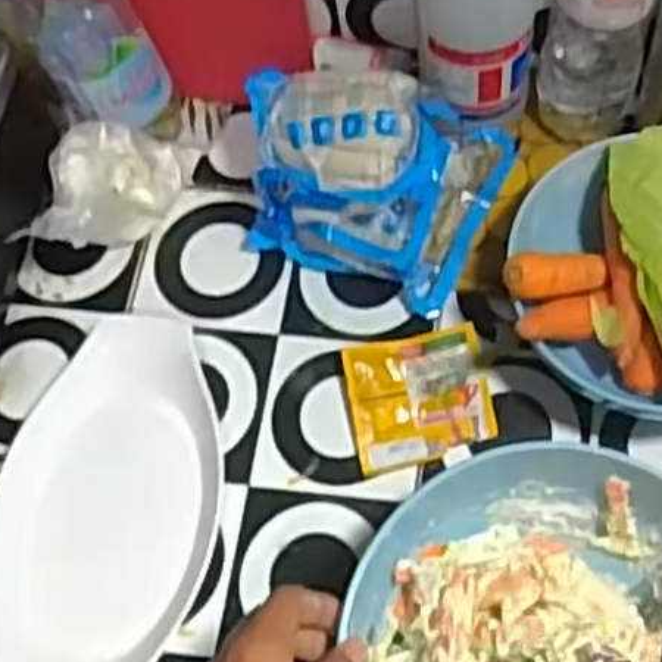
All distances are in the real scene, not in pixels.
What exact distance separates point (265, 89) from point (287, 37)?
44 millimetres

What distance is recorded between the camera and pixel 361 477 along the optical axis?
629mm

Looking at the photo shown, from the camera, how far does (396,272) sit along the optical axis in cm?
65.2

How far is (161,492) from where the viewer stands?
629mm

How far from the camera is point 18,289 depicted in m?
0.71

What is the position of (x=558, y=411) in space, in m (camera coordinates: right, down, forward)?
(0.140, 0.049, 0.631)

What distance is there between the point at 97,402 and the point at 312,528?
15.1 centimetres

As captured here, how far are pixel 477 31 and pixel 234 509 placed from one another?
1.041 feet

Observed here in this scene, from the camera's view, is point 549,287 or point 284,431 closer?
point 549,287

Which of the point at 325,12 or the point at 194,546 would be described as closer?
the point at 194,546

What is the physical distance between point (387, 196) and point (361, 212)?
1.9 cm

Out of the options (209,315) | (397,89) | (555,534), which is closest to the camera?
(555,534)

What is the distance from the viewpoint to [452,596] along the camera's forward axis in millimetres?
522

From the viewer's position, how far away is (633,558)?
55.2 centimetres

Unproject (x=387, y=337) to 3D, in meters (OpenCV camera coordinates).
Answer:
(0.037, 0.004, 0.668)

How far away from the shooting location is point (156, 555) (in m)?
0.62

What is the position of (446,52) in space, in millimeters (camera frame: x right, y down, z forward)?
(70, -169, 622)

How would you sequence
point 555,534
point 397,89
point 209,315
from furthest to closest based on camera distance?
point 209,315 → point 397,89 → point 555,534

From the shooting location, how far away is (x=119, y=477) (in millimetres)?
634

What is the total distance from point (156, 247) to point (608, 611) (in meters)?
0.37

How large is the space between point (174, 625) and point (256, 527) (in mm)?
75

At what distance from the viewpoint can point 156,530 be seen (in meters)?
0.62
